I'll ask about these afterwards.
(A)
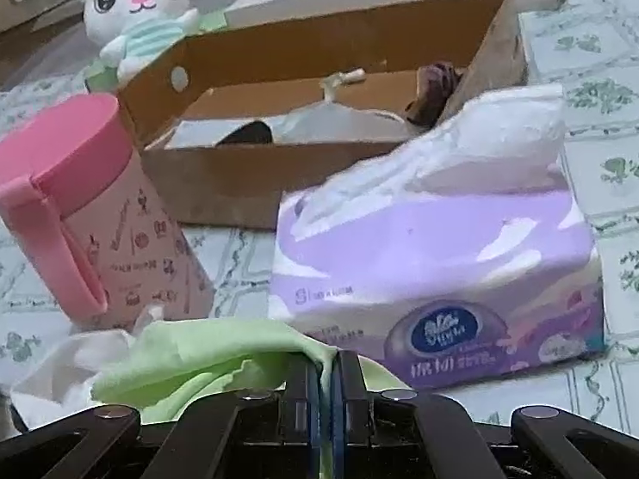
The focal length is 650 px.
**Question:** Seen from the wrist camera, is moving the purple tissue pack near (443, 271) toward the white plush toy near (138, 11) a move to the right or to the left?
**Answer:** left

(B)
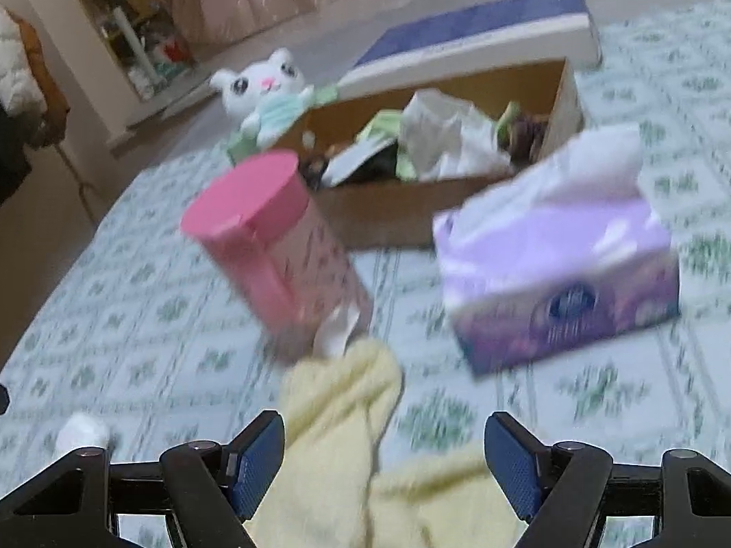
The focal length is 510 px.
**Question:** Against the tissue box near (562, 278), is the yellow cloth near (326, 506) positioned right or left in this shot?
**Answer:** left

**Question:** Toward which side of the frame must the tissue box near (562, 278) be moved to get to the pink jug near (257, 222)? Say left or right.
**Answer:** left

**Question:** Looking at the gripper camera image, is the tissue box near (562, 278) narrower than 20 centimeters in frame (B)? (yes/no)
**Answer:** yes

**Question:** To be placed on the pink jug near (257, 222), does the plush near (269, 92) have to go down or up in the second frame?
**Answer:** down

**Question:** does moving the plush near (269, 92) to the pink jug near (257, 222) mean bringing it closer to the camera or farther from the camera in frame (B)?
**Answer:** closer

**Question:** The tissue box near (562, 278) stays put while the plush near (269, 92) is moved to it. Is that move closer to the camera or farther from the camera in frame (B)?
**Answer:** closer

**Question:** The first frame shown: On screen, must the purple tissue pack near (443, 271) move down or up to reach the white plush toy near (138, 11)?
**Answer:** up

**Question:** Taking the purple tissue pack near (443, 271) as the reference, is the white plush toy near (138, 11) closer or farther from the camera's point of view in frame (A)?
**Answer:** farther

